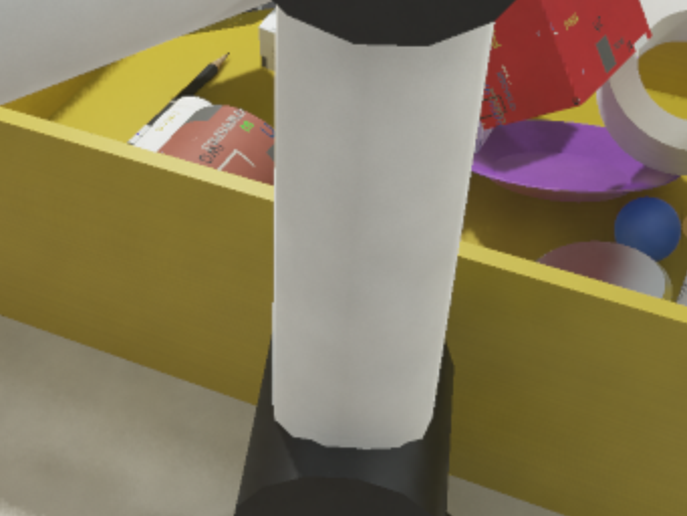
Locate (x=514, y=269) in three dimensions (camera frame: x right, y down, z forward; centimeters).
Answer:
(7.7, 0.5, 51.9)

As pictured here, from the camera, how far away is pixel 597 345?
524 mm

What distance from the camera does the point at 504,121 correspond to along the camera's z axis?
0.649 m

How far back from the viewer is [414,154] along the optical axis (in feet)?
1.136

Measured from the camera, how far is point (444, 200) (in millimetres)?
369

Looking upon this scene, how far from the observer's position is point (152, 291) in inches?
26.02

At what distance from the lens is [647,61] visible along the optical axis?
87.1cm

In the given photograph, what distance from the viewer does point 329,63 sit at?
1.073 feet

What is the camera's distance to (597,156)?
2.693 ft

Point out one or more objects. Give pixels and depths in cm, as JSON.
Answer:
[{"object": "plate", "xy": [563, 162], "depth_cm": 80.9}, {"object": "ball", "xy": [649, 226], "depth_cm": 72.2}, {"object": "box", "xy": [565, 31], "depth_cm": 61.7}]
